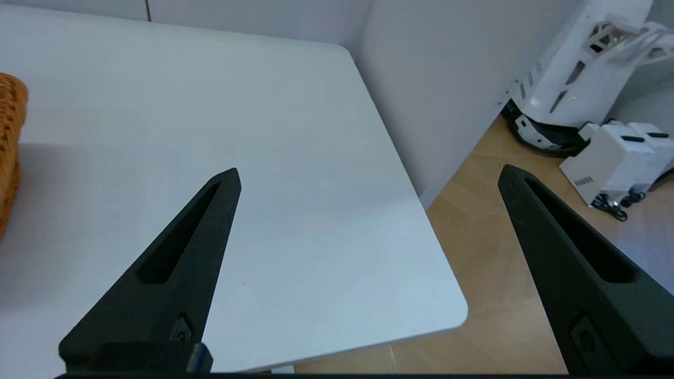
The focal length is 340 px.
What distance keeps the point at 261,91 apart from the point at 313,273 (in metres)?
0.320

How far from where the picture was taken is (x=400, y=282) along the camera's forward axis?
37.0 cm

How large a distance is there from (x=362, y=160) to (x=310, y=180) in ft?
0.294

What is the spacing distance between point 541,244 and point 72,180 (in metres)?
0.430

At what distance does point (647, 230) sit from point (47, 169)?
197.5 cm

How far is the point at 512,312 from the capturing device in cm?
110.4

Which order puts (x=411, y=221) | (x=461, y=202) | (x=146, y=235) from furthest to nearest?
(x=461, y=202) → (x=411, y=221) → (x=146, y=235)

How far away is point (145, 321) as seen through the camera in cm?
6.7

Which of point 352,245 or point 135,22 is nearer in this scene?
point 352,245

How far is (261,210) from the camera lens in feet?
1.277

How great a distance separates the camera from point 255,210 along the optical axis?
0.386 meters

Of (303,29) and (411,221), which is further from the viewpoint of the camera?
(303,29)

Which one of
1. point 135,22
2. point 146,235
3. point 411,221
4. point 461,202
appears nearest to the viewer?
point 146,235

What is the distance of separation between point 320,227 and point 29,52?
48.2cm

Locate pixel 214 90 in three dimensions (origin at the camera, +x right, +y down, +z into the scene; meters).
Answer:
(-0.186, -0.150, 0.512)

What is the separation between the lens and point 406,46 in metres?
0.546

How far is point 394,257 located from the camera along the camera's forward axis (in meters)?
0.389

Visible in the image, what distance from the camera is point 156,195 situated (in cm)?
37.0

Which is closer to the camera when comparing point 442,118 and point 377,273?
point 377,273

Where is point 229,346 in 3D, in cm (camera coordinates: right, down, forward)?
(-9.3, 13.4, 29.1)

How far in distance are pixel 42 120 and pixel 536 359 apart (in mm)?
1277

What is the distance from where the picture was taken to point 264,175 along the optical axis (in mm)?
424

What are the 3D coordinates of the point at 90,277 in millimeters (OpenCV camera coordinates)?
(-221, 78, 301)
